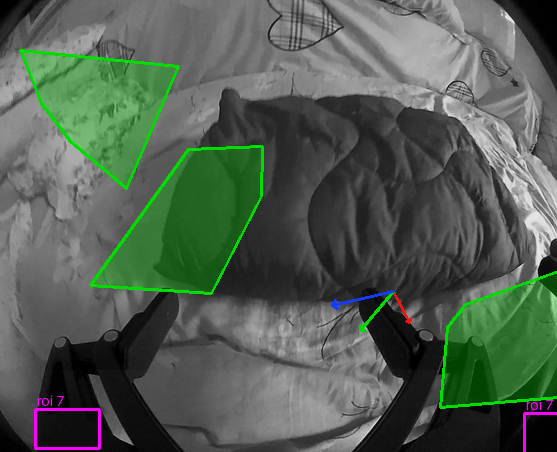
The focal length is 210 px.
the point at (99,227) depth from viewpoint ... 298 mm
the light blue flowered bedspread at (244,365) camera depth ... 175 mm
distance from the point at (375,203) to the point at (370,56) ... 526 mm
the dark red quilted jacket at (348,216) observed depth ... 169 mm
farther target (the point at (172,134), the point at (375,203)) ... The point at (172,134)
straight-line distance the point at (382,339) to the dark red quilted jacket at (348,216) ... 111 mm
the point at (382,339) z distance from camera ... 77 mm
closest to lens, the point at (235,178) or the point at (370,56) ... The point at (235,178)
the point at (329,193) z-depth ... 180 mm
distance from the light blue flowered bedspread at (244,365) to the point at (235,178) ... 181 mm
